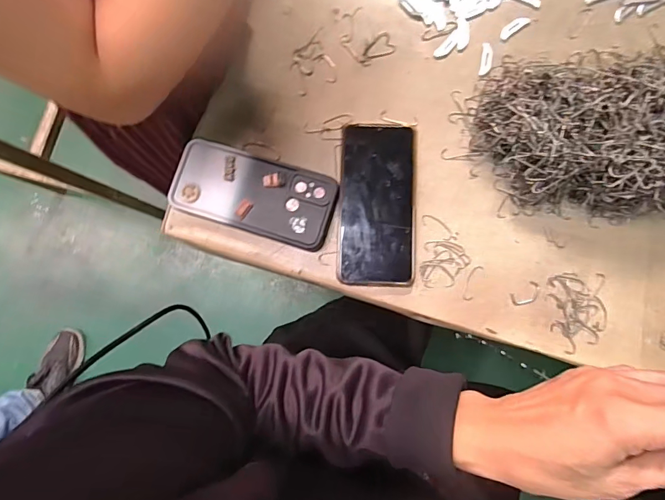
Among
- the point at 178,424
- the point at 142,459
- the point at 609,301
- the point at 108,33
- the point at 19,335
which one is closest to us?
the point at 142,459

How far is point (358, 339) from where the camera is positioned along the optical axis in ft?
1.872

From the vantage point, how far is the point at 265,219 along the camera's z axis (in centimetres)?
43.2

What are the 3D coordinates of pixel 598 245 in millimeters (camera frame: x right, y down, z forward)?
(269, -5, 410)

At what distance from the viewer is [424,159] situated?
1.424ft

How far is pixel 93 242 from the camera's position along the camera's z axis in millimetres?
1303

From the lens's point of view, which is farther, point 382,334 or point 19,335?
point 19,335

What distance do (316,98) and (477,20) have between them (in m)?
0.198

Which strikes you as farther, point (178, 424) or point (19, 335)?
point (19, 335)

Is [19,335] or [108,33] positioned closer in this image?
[108,33]

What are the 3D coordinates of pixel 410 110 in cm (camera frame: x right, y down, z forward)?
(8.5, -15.1, 44.5)

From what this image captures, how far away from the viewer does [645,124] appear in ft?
1.112

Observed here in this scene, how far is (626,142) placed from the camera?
1.132 ft

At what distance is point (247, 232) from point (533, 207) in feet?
0.968

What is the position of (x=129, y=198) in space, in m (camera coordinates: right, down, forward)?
(-0.492, -0.124, 1.022)

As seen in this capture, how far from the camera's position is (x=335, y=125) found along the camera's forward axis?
17.70 inches

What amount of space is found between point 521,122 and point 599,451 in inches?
11.39

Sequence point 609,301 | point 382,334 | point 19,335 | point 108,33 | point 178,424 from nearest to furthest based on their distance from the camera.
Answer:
1. point 178,424
2. point 108,33
3. point 609,301
4. point 382,334
5. point 19,335

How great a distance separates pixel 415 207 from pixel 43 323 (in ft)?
4.304

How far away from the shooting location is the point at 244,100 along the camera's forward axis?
457 mm

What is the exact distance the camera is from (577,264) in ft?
1.346

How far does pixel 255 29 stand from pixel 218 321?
0.926 m

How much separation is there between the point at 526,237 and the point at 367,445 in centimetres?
27.0
